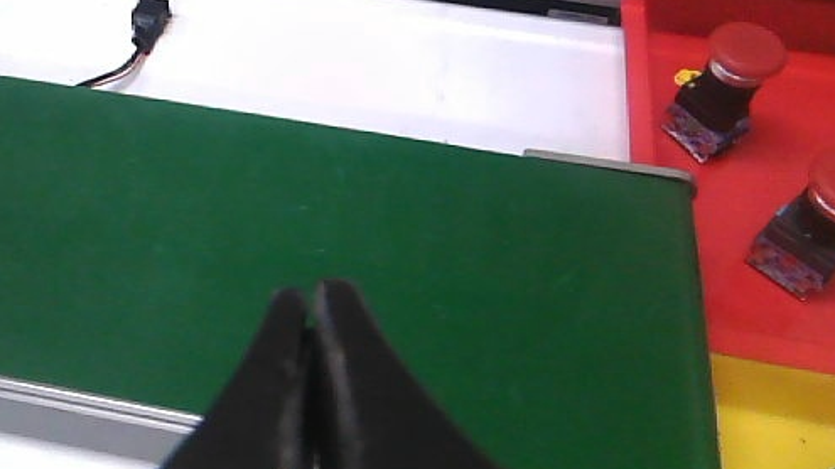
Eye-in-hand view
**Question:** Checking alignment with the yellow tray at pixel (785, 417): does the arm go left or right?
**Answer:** right

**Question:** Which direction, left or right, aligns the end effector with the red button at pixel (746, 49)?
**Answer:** right

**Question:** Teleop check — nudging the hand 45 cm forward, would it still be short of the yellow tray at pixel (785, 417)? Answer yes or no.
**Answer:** no

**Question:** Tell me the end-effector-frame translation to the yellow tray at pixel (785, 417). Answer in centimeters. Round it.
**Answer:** right 21 cm, down 19 cm, forward 21 cm

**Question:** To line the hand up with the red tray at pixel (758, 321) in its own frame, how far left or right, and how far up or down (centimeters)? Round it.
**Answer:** right 22 cm, down 17 cm

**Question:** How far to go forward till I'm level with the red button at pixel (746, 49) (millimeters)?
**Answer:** 316 mm

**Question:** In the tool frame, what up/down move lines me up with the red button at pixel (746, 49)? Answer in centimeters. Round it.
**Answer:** down 4 cm

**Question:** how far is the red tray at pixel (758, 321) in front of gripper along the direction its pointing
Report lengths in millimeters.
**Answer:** 259 mm

